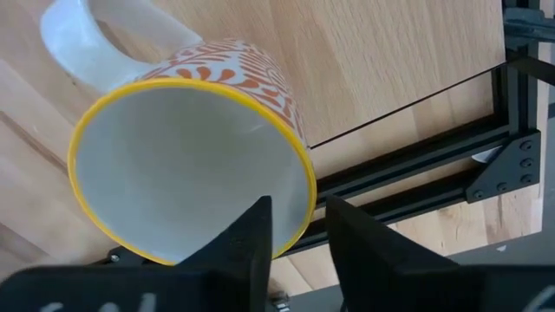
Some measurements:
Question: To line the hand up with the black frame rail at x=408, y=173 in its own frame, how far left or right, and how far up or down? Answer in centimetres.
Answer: 11.0 cm to the right, 4.9 cm down

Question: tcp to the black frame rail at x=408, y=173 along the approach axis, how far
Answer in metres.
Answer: approx. 0.139 m

